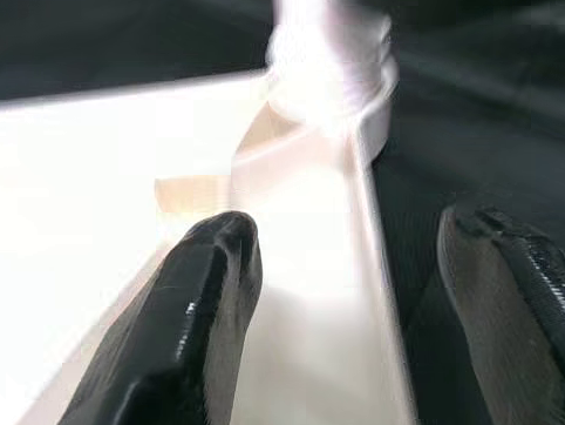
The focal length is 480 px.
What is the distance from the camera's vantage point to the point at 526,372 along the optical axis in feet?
0.214

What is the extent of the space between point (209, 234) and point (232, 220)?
0.034 ft

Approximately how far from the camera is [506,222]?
0.082m

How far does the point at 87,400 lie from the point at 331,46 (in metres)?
0.154

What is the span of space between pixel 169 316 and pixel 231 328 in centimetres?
1.3

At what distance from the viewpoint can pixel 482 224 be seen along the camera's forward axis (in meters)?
0.083

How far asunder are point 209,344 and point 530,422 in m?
0.046

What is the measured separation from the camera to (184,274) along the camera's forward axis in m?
0.071

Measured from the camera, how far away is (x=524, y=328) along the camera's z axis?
65 mm

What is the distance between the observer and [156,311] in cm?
6.6

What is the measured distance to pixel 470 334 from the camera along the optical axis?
0.282ft

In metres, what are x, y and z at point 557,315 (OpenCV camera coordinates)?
(0.036, 0.013, 0.060)

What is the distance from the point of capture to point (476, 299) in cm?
8.2

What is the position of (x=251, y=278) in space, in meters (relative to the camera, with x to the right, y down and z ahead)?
(-0.006, 0.012, 0.090)

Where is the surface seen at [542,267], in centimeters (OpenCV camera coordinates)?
(3.8, 0.8, 6.7)

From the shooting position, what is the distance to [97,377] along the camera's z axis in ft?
0.206
